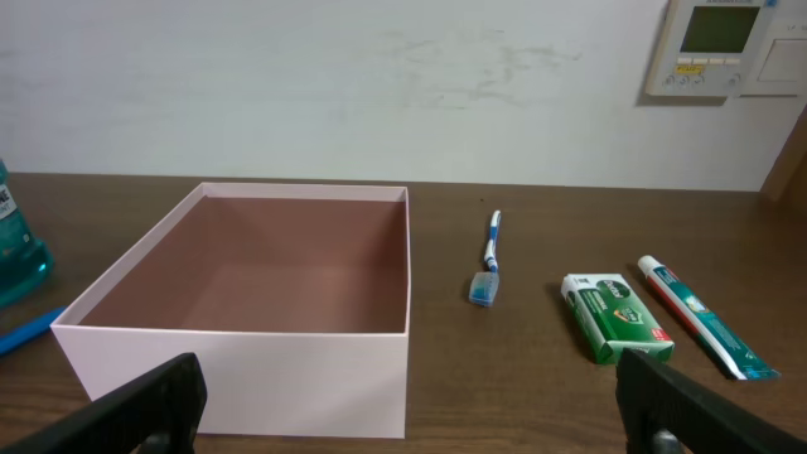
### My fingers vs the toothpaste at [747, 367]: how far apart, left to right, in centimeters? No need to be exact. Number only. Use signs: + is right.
26

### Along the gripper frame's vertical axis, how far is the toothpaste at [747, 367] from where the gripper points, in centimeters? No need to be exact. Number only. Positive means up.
-15

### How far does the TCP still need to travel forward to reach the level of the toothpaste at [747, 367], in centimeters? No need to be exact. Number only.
16

